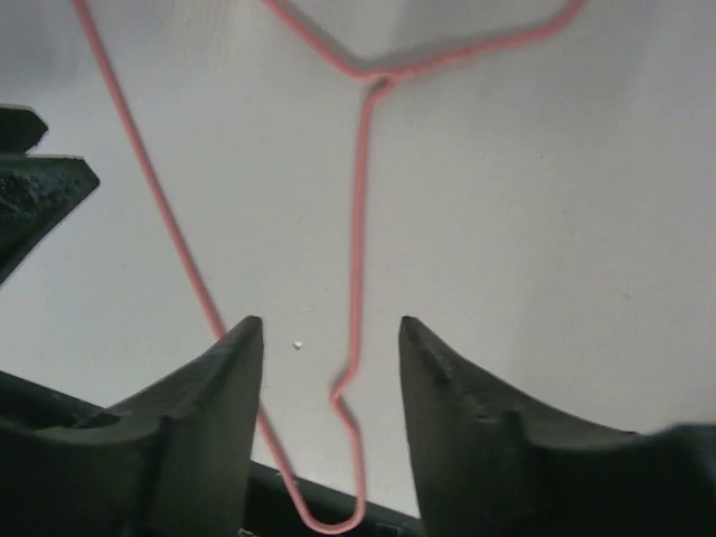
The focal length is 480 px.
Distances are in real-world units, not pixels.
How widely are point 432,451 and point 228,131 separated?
185 mm

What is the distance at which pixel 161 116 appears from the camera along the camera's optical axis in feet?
0.767

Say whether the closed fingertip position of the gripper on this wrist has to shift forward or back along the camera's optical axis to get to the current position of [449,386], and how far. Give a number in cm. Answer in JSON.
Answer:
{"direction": "back", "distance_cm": 5.9}

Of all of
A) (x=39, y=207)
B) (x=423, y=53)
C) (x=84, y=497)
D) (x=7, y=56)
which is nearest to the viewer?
(x=84, y=497)

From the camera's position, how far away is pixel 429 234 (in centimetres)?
22.6

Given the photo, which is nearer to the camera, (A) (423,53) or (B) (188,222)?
(A) (423,53)

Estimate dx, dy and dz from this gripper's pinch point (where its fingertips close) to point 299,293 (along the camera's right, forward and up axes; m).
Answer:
(-0.021, 0.089, 0.004)

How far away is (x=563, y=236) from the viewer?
0.218 meters

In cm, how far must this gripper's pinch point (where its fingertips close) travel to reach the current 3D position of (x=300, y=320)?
9.4

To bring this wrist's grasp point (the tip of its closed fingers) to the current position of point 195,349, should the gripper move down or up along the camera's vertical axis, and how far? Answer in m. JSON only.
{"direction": "down", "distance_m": 0.026}

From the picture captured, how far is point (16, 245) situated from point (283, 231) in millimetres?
112

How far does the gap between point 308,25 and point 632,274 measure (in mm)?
183

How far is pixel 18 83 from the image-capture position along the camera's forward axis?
24.1 cm

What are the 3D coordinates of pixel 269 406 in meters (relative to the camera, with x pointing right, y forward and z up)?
(-0.047, 0.250, -0.072)

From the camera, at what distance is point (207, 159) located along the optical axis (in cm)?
23.4

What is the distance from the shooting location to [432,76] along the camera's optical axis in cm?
21.5

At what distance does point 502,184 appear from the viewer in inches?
8.59

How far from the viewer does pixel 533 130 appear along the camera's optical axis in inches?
8.39

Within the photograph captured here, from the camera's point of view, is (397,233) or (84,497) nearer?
(84,497)

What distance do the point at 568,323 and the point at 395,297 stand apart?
0.080 meters

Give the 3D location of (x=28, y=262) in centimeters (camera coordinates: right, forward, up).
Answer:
(-18.2, 25.6, 0.3)

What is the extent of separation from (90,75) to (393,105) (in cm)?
15.3

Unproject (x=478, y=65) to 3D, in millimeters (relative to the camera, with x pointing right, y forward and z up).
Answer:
(52, 212, 88)

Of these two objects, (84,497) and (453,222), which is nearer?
(84,497)

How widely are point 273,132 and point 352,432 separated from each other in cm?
15.4

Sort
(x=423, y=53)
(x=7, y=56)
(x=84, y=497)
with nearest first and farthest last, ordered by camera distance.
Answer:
(x=84, y=497)
(x=423, y=53)
(x=7, y=56)

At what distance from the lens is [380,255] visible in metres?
0.230
